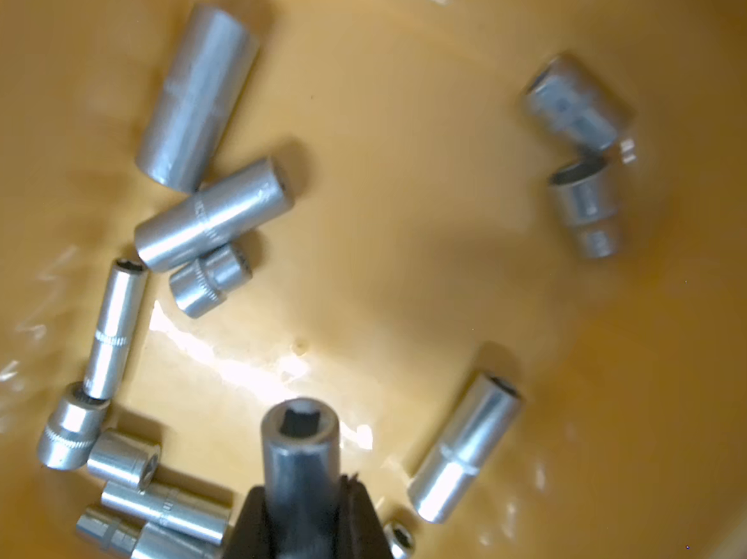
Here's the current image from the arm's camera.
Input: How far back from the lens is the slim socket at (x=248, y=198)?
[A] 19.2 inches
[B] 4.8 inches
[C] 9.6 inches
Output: B
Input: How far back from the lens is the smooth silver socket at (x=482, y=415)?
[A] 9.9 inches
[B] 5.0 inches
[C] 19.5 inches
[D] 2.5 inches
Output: B
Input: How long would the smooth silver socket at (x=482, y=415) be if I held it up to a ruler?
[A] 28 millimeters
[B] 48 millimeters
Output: B
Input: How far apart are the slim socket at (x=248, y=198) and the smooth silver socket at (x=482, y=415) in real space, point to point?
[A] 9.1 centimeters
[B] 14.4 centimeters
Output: A
